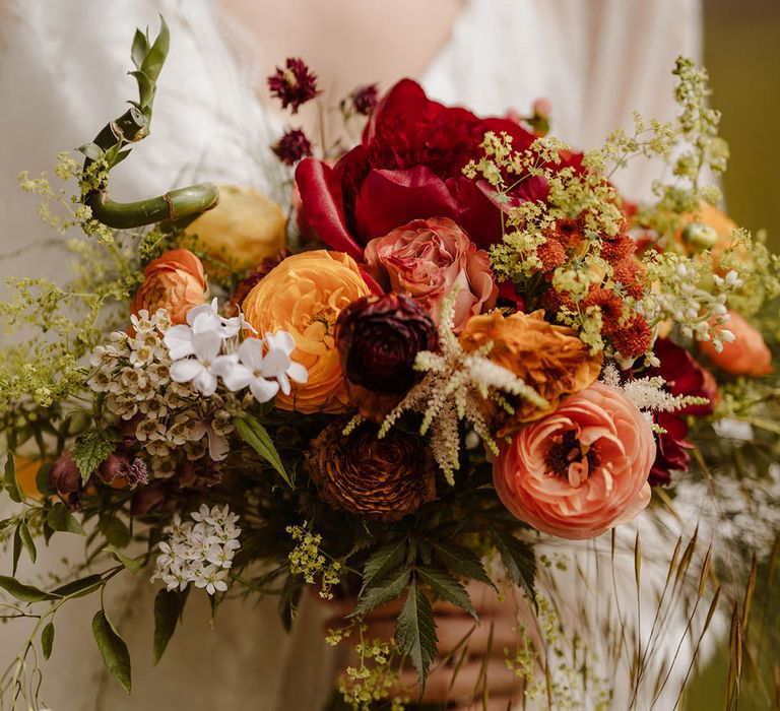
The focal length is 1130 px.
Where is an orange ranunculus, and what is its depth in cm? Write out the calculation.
Position in the image: (578, 466)
Opposite edges: (509, 509), (649, 424)
Apparent span = √((649 − 509)² + (509 − 424)²) = 164 px
Real span ≈ 6.9 cm
Distance = focal length × real span / apparent span = 1130 × 6.9 / 164 = 47.5 cm
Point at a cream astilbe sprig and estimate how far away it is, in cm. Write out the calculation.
Position in the image: (457, 394)
Opposite edges: (439, 465), (455, 288)
Apparent span = √((455 − 439)² + (465 − 288)²) = 178 px
Real span ≈ 7.2 cm
Distance = focal length × real span / apparent span = 1130 × 7.2 / 178 = 45.7 cm
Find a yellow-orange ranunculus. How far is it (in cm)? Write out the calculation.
Position in the image: (308, 321)
Opposite edges: (304, 252), (314, 410)
Apparent span = √((314 − 304)² + (410 − 252)²) = 158 px
Real span ≈ 6.8 cm
Distance = focal length × real span / apparent span = 1130 × 6.8 / 158 = 48.6 cm
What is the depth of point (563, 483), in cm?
47.7
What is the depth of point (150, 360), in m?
0.470
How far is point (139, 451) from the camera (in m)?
0.498
